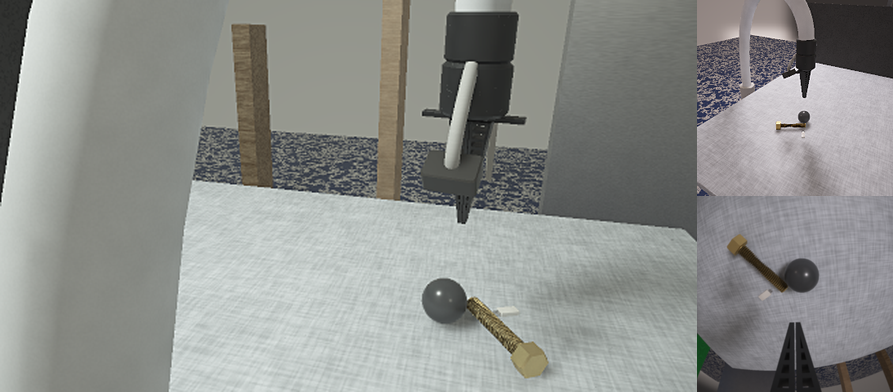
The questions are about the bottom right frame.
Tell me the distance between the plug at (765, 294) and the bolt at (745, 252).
Looks like 9.4cm.
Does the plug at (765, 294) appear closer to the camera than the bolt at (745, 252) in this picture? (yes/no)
No
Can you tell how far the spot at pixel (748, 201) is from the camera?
Its depth is about 14.6cm.
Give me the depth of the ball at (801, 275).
Roughly 16.3cm.
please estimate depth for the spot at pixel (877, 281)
Depth: 22.7cm.
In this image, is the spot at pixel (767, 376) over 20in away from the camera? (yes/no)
Yes
